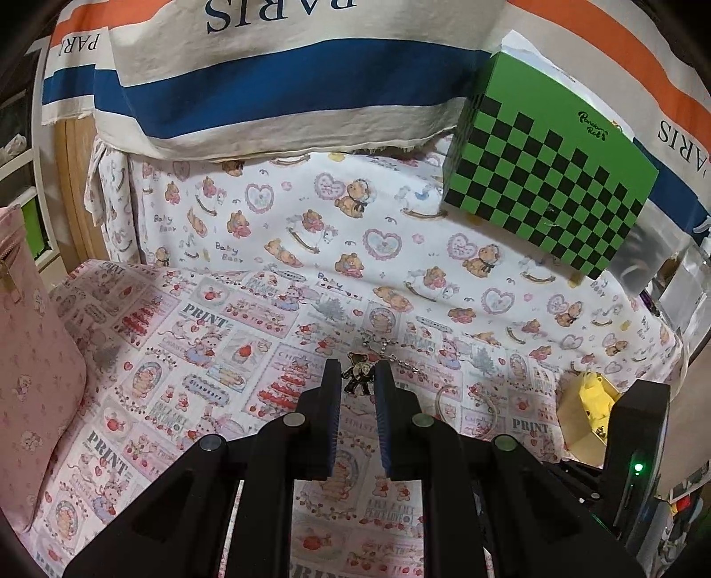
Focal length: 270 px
> the depth at point (466, 223)?
21.7 cm
> does point (238, 81) exceed 10 cm in distance from the camera
Return a boolean.
true
> point (459, 371) further than 20 cm from cam
Return a boolean.
true
> Depth to point (557, 142), please.
13.1 cm
